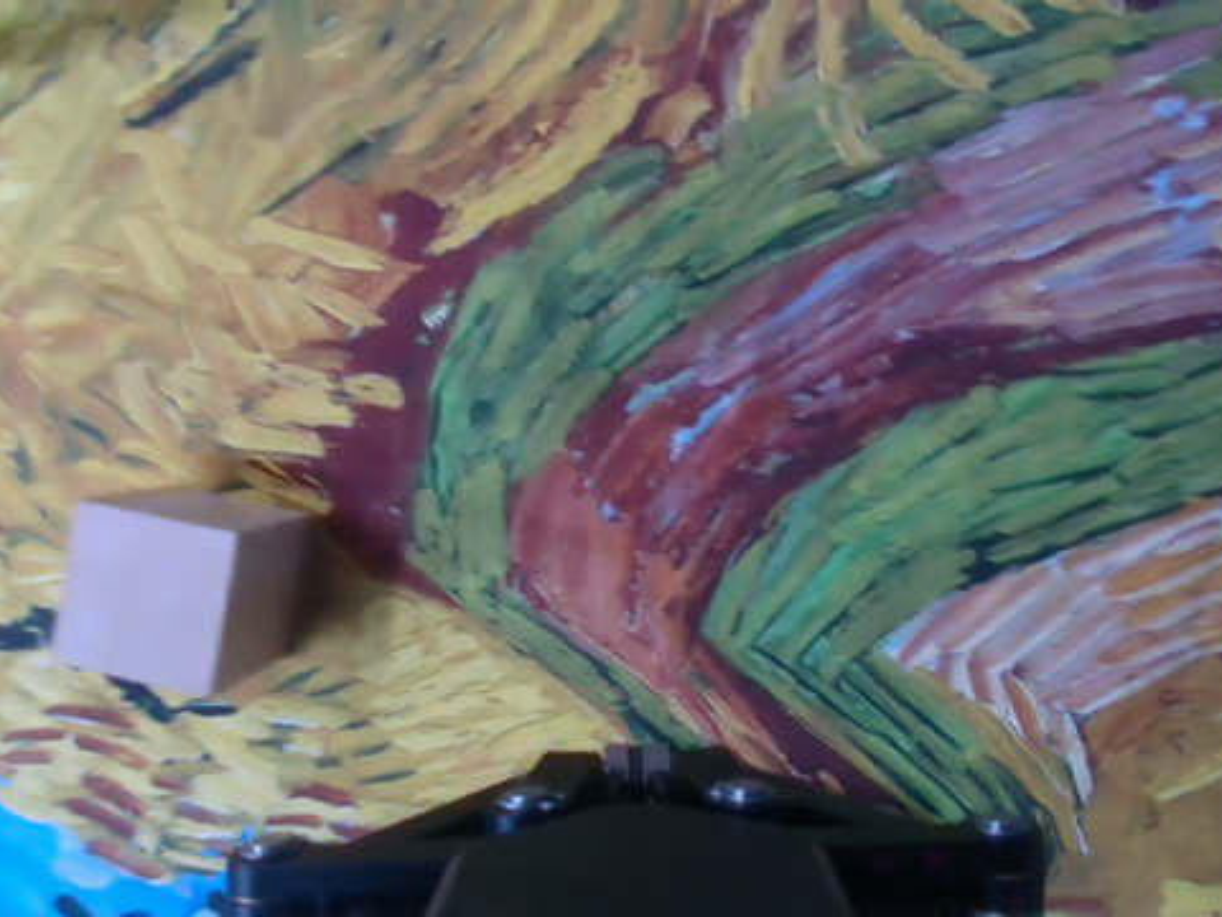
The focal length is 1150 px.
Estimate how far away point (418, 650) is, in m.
0.45
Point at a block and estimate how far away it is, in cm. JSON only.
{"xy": [182, 559], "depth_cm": 39.2}
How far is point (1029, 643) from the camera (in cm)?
41.9
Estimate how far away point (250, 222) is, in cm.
44.7
